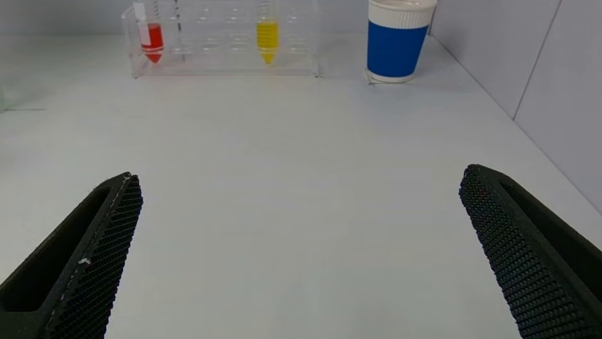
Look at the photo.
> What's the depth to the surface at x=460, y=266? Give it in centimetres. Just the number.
28.8
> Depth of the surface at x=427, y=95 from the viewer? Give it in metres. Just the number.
0.513
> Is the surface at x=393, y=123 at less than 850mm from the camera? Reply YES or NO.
YES
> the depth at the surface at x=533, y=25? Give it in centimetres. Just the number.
43.9
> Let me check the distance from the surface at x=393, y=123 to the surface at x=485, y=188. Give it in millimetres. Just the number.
347
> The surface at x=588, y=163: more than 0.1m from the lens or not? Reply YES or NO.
YES
